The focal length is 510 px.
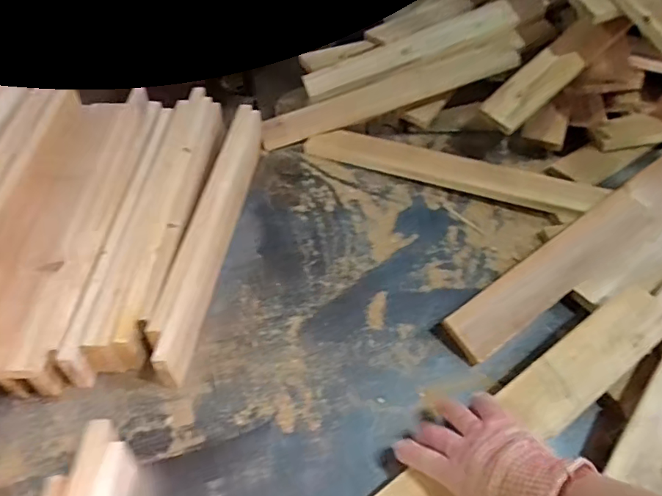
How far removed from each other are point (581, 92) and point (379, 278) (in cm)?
56.9

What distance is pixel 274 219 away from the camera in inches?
33.07

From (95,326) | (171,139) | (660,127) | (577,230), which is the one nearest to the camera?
(95,326)

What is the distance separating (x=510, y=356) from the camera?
69.9cm

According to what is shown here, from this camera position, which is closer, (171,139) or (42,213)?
(42,213)

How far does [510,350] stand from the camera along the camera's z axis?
2.272 feet

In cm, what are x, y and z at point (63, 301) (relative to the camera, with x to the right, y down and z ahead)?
(-33.2, 6.6, 63.3)

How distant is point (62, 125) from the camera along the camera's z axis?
32.80 inches

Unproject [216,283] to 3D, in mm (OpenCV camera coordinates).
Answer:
(-167, 52, 743)

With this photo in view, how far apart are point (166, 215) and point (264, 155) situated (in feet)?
0.858

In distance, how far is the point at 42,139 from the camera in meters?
0.770

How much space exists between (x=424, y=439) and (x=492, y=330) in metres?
0.186

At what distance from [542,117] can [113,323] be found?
2.726 feet

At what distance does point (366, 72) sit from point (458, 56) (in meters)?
0.183

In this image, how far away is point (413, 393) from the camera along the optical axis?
2.075ft

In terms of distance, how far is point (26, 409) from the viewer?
615 millimetres

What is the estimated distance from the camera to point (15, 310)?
606 mm

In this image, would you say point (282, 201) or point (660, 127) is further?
point (660, 127)

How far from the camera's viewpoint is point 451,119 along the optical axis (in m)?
1.086

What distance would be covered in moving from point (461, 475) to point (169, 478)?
1.038ft

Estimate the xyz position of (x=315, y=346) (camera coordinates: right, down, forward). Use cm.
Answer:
(-2.0, 13.1, 67.8)

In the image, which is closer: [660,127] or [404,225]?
[404,225]

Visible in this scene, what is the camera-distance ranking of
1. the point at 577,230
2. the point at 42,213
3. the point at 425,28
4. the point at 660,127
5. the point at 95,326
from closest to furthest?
the point at 95,326, the point at 42,213, the point at 577,230, the point at 660,127, the point at 425,28
